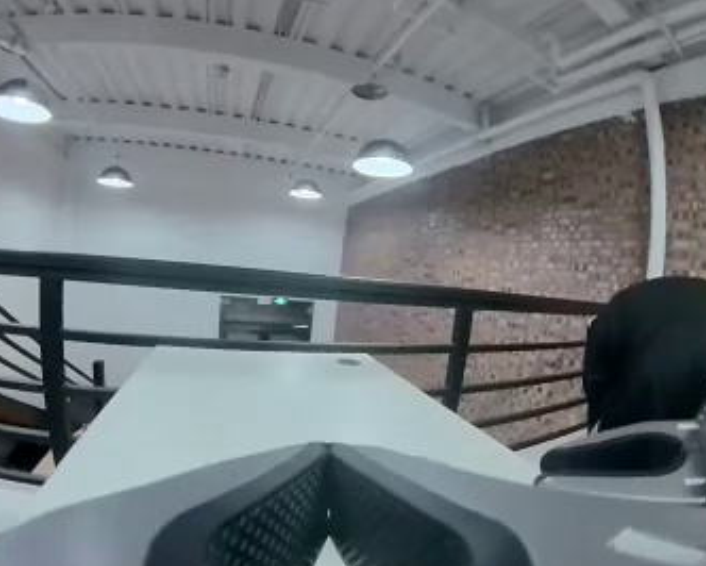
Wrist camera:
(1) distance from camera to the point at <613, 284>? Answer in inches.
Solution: 79.2
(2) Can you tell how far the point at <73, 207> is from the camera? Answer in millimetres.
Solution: 4354
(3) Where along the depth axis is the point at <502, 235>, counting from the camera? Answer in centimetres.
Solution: 298.4
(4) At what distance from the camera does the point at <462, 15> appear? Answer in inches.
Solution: 68.9
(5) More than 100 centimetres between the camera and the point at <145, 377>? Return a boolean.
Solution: false
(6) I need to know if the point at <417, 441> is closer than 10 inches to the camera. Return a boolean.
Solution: false
